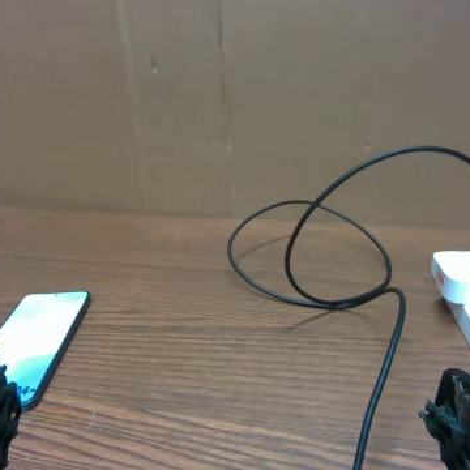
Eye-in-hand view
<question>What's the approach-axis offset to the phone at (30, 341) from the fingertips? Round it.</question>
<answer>Around 10 inches forward.</answer>
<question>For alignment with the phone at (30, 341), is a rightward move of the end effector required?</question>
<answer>No.</answer>
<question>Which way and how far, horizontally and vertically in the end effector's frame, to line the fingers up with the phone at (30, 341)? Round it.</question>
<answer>Shift 7 inches left and 7 inches down.</answer>
